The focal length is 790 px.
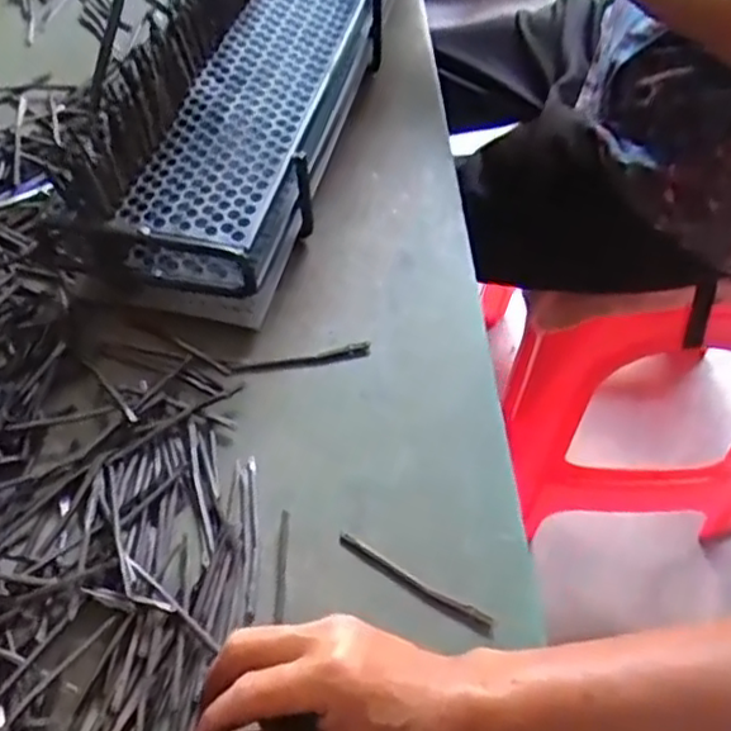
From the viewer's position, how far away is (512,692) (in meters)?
0.363

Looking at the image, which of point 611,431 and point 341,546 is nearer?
point 341,546

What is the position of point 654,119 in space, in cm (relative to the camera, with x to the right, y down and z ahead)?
(25.6, -21.8, 69.9)

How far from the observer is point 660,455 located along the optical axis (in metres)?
1.241

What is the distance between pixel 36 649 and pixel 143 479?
0.110 metres

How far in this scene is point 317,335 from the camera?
1.782ft

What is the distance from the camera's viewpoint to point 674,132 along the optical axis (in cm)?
68.3

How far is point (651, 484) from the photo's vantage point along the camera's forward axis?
101.3cm

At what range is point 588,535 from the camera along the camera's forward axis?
3.545 feet

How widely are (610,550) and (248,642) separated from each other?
83.1cm

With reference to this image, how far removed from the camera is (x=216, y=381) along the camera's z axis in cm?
52.2

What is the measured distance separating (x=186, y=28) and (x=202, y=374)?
254mm

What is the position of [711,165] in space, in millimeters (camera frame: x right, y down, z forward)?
(286, -165, 651)

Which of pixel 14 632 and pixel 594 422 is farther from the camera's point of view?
pixel 594 422

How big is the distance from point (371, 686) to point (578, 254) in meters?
0.501

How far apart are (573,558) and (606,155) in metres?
0.598

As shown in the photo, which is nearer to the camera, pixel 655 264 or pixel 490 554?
pixel 490 554

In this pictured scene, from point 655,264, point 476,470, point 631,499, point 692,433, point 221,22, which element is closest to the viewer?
point 476,470

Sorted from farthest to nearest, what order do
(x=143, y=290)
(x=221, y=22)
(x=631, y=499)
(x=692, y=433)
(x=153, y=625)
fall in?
(x=692, y=433) → (x=631, y=499) → (x=221, y=22) → (x=143, y=290) → (x=153, y=625)

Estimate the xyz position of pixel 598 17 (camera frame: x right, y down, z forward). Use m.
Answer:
(0.284, -0.424, 0.960)

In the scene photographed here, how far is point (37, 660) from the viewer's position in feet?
1.320

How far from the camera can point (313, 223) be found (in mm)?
588

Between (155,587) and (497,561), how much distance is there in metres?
0.190
